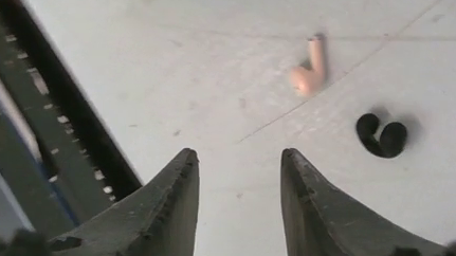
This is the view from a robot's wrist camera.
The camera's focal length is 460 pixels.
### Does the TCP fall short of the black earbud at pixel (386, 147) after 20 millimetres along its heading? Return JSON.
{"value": true}

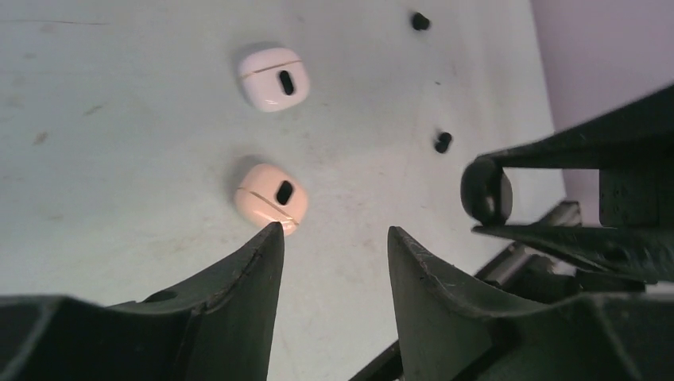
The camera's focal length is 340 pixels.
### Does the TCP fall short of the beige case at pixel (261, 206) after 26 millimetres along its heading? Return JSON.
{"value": true}

